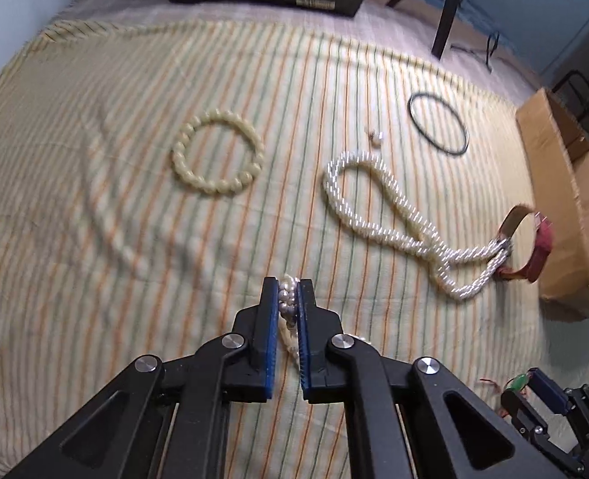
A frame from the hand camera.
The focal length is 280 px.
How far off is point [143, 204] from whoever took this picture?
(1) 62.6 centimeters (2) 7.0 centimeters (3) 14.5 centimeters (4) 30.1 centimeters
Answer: 3
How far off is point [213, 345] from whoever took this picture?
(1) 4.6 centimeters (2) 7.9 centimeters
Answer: 2
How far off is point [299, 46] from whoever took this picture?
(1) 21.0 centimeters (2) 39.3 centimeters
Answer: 1
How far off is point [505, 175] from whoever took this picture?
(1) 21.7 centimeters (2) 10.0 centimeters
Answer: 1
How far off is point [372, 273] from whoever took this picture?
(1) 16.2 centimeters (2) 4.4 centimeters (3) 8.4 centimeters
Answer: 1
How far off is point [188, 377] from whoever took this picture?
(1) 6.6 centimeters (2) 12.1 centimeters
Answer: 1
